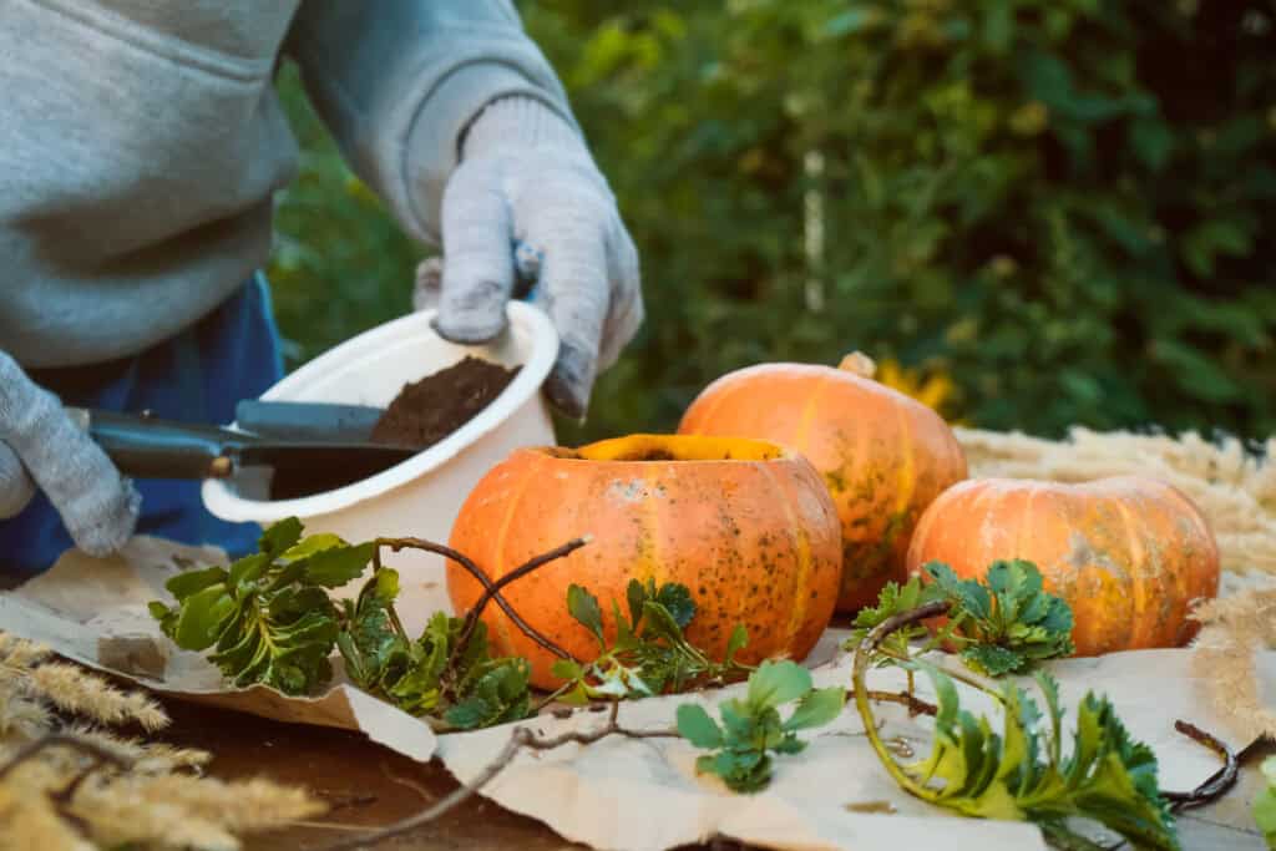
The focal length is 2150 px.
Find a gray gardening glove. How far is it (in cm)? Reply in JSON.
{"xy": [536, 241], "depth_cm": 119.5}
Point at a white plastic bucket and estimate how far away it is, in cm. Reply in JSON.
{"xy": [425, 472], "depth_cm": 96.3}
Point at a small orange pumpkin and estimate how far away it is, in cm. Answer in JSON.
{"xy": [654, 535], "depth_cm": 88.2}
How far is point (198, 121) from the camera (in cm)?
114.6
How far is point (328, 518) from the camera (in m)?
0.956
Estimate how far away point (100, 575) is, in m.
1.032
